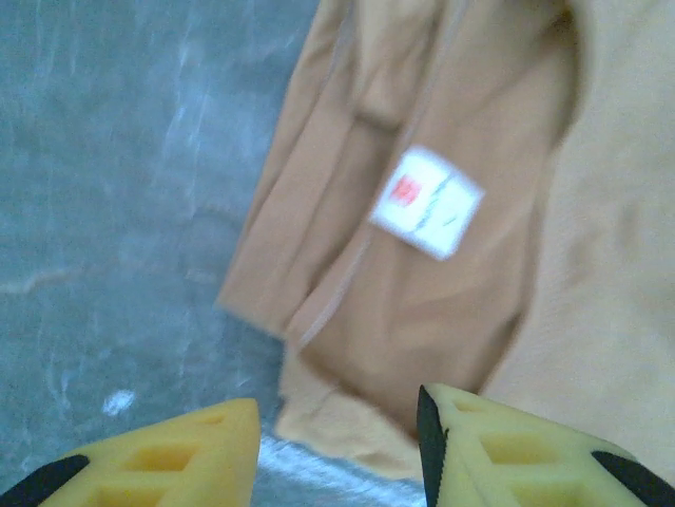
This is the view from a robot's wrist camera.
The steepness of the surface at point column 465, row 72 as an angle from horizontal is 1°.
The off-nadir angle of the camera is 6°.
